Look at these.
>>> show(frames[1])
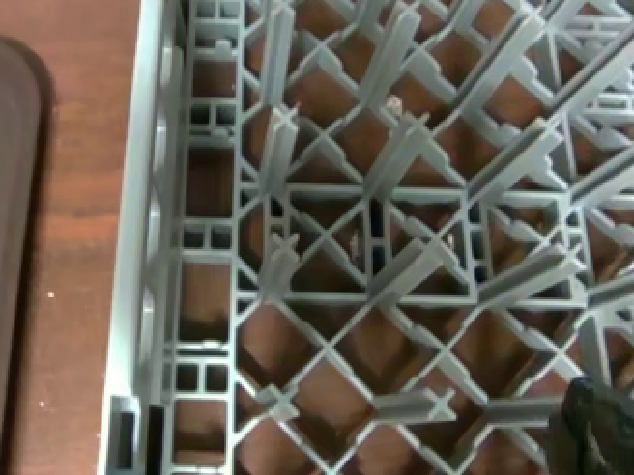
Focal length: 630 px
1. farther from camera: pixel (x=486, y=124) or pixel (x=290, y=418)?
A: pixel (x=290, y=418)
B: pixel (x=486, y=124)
B: pixel (x=486, y=124)
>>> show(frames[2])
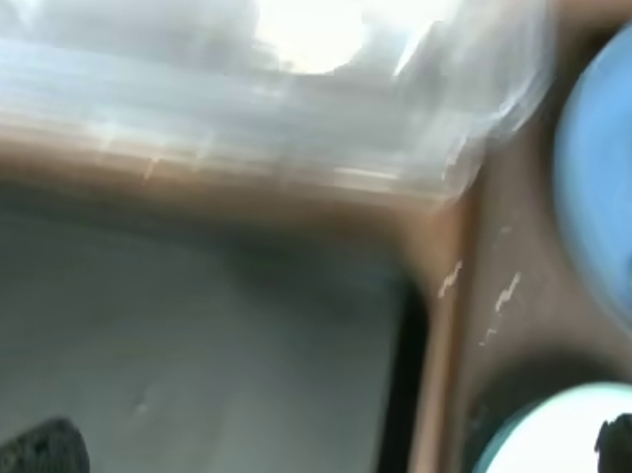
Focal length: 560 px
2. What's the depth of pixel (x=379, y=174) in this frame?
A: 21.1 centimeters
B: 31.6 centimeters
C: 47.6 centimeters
B: 31.6 centimeters
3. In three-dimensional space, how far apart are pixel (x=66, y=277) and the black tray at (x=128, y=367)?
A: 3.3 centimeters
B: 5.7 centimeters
B: 5.7 centimeters
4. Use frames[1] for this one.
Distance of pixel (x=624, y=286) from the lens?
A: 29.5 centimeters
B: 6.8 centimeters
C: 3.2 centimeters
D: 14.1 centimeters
A: 29.5 centimeters
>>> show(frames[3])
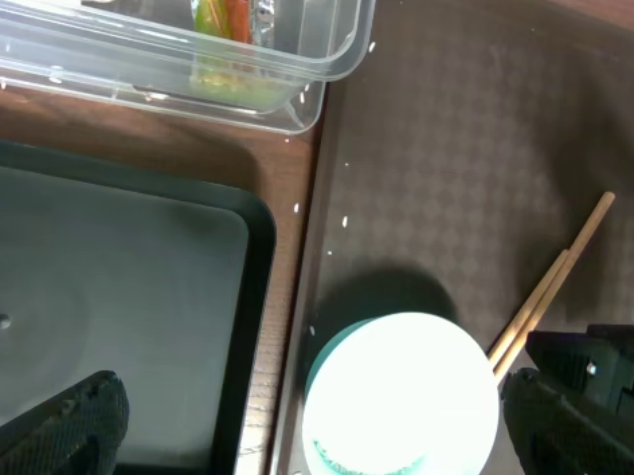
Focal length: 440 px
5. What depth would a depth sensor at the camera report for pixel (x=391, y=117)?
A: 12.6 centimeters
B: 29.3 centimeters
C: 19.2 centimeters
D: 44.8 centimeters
B: 29.3 centimeters
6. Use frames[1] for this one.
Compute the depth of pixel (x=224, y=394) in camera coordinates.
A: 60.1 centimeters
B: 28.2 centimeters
B: 28.2 centimeters
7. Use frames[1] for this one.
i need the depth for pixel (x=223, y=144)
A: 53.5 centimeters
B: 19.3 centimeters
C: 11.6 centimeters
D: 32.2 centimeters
D: 32.2 centimeters
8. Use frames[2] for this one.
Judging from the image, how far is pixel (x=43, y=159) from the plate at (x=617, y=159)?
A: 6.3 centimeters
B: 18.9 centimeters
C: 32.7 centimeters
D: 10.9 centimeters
C: 32.7 centimeters
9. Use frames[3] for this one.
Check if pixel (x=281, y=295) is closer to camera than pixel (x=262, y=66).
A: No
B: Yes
A: No
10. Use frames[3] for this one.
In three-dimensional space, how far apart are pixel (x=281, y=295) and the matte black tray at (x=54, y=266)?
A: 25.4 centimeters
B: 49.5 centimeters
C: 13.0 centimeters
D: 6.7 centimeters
C: 13.0 centimeters
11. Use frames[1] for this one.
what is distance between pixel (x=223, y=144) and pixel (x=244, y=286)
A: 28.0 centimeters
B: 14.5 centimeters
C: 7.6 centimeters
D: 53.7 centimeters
C: 7.6 centimeters
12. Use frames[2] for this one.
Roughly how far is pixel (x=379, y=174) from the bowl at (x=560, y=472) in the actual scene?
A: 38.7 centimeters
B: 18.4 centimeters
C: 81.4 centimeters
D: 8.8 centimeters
B: 18.4 centimeters
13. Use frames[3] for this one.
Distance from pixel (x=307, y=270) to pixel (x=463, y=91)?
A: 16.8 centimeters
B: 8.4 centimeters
A: 16.8 centimeters
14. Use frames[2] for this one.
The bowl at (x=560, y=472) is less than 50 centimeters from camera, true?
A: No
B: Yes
B: Yes
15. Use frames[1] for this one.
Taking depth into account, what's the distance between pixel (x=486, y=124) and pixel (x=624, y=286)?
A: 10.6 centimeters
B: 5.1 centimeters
A: 10.6 centimeters
